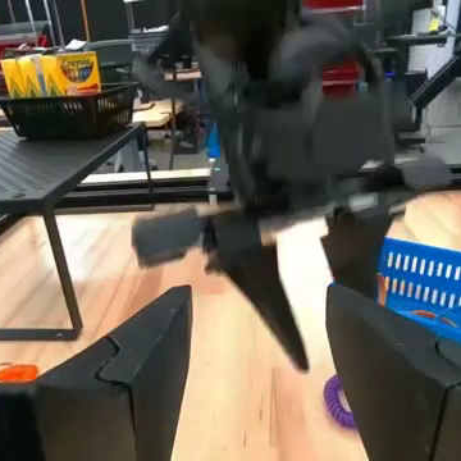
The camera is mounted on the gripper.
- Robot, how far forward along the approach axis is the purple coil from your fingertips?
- 13.0 centimetres
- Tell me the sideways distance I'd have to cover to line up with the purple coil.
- Right by 6.4 centimetres
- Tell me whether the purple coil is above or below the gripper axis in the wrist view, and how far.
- Down by 15.4 centimetres
